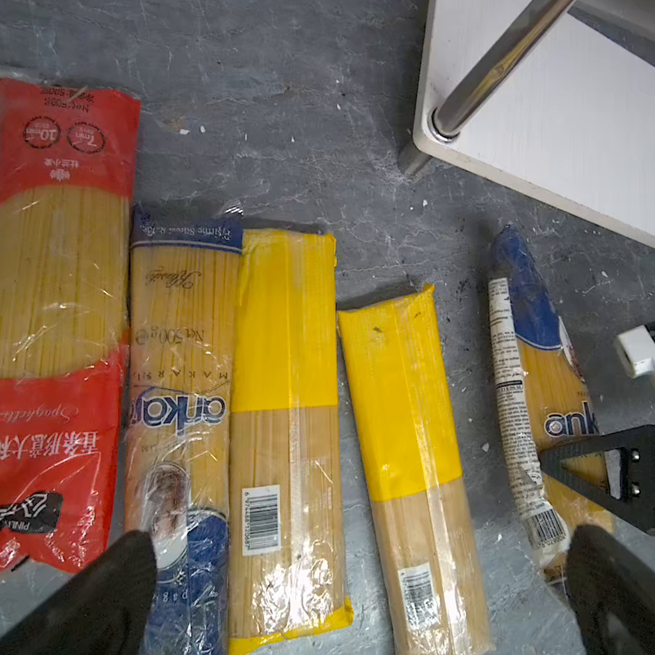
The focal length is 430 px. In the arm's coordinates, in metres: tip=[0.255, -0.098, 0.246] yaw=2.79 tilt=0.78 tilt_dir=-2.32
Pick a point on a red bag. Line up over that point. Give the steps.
Red bag: at (50, 319)
Spot straight below the gripper: (244, 471)
Gap right in the picture: about -0.117 m
Gap up in the picture: about 0.085 m
Picture right, in the arm's axes = (cos(yaw), sin(yaw)) = (cos(2.79), sin(2.79)) = (-0.939, 0.344)
Picture up, in the arm's axes = (-sin(yaw), cos(yaw)) = (-0.344, -0.939)
Move = gap right * picture right + gap up * picture up = -0.117 * (-0.939, 0.344) + 0.085 * (-0.344, -0.939) = (0.081, -0.120) m
Goal = tip + move = (0.255, -0.098) + (0.081, -0.120) = (0.336, -0.218) m
Distance to move = sqrt(0.081^2 + (-0.120)^2) = 0.145 m
Lined up already (within 0.02 m)? 0.145 >= 0.02, so no
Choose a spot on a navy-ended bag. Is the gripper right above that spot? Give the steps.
Navy-ended bag: at (183, 359)
Spot straight below the gripper: (244, 471)
Gap right in the picture: about -0.042 m
Gap up in the picture: about 0.066 m
Picture right, in the arm's axes = (cos(yaw), sin(yaw)) = (cos(2.79), sin(2.79)) = (-0.939, 0.344)
Picture up, in the arm's axes = (-sin(yaw), cos(yaw)) = (-0.344, -0.939)
Move = gap right * picture right + gap up * picture up = -0.042 * (-0.939, 0.344) + 0.066 * (-0.344, -0.939) = (0.017, -0.076) m
Goal = tip + move = (0.255, -0.098) + (0.017, -0.076) = (0.272, -0.174) m
Distance to move = sqrt(0.017^2 + (-0.076)^2) = 0.078 m
Lined up (within 0.02 m)? 0.078 >= 0.02, so no
